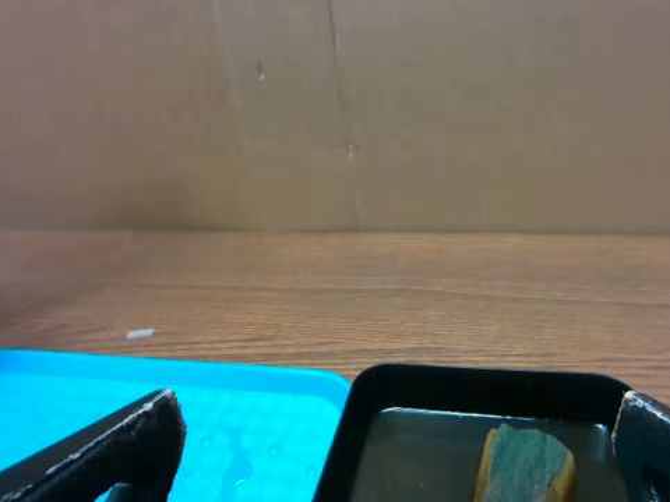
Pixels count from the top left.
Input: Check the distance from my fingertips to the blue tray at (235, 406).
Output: about 11.9 inches
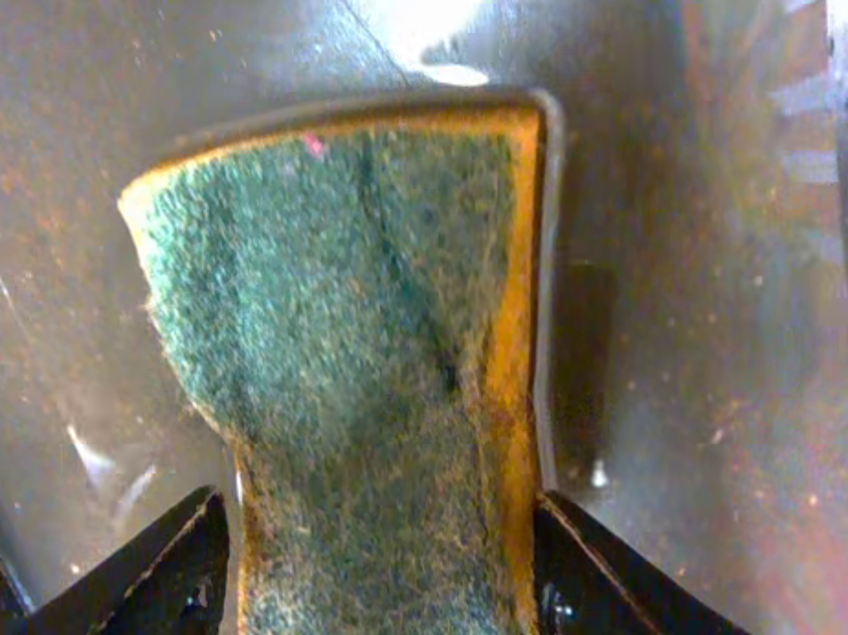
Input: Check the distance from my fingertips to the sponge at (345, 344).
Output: about 1.3 inches
